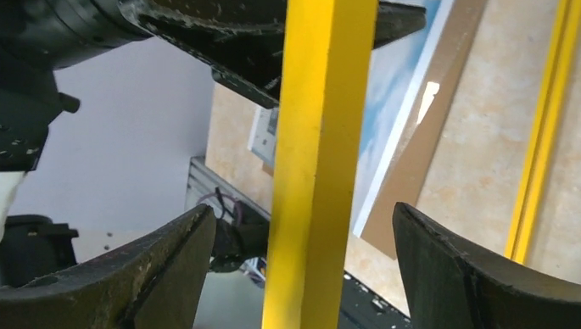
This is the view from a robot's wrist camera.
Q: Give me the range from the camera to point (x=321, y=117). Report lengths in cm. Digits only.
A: 12.1
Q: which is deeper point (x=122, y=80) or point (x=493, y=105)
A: point (x=122, y=80)
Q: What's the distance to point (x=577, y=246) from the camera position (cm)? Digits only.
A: 32.8
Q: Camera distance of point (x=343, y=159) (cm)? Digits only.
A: 12.6
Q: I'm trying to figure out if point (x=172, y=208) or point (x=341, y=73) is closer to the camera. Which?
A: point (x=341, y=73)
